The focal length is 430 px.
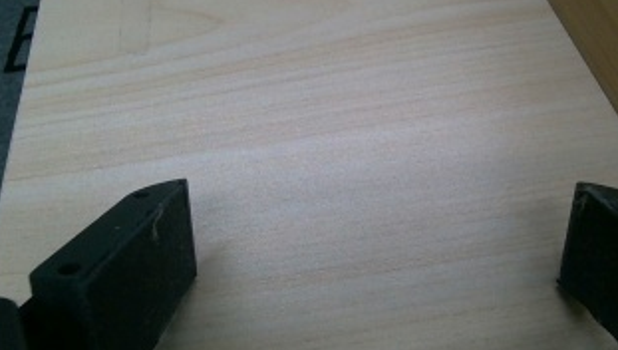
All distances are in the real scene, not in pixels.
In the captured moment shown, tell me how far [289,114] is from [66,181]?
0.060 m

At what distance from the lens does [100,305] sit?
6.2 cm

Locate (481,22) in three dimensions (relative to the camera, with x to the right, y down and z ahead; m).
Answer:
(0.055, -0.048, 0.133)

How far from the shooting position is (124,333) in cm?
6.8

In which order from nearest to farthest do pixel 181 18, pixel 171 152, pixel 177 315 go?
pixel 177 315
pixel 171 152
pixel 181 18

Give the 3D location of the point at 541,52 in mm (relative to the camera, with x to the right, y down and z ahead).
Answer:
(71, -37, 126)

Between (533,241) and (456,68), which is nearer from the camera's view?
(533,241)

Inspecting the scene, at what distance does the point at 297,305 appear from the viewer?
3.78 inches

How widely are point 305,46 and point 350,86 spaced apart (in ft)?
0.068

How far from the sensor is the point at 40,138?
0.123 m

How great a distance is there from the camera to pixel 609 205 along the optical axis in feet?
0.232

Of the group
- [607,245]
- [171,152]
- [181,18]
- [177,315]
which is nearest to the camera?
[607,245]

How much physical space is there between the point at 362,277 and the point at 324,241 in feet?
0.040

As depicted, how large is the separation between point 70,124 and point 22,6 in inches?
46.23

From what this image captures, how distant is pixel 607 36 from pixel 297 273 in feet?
0.348

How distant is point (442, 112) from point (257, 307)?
0.232 feet

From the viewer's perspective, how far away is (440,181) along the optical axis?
4.24 inches

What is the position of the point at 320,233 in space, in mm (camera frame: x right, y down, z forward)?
(3, 14, 104)

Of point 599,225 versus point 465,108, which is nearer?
point 599,225

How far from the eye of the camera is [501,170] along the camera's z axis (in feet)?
0.355

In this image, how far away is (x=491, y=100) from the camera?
119mm

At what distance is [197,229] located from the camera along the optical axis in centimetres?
10.6
